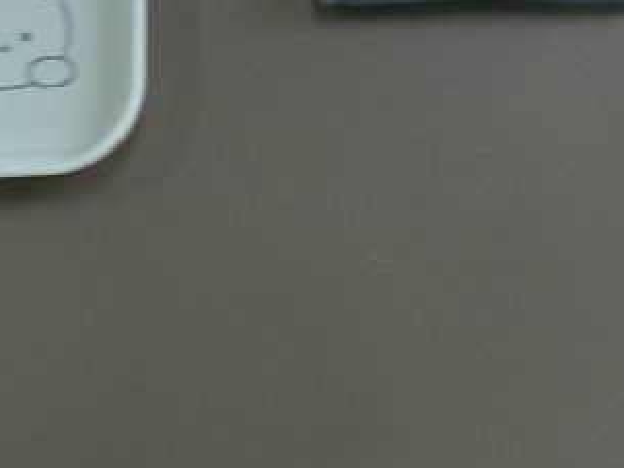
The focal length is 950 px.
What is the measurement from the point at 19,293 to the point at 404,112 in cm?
15.7

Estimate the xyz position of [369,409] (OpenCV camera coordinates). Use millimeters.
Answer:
(20, 62, 336)

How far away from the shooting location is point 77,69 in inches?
14.48

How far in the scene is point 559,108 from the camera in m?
0.342

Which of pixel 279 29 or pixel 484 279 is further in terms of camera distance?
pixel 279 29

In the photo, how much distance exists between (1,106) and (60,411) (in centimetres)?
11.6

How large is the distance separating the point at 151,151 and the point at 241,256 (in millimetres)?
53

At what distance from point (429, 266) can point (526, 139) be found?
0.192 feet

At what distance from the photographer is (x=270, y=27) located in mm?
362

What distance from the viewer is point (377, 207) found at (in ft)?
1.137

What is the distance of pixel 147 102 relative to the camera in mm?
364

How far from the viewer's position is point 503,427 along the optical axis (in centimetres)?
32.8

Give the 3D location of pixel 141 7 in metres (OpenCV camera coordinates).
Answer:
(-0.062, -0.083, 0.359)

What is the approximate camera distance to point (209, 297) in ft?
1.150

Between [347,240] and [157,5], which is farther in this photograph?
[157,5]

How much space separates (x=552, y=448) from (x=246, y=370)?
112mm

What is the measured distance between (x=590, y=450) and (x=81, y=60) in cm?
23.4

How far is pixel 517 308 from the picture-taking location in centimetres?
33.4

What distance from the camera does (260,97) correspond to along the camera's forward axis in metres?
0.359

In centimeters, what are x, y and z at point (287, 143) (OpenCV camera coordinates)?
(-0.9, -3.3, 35.5)
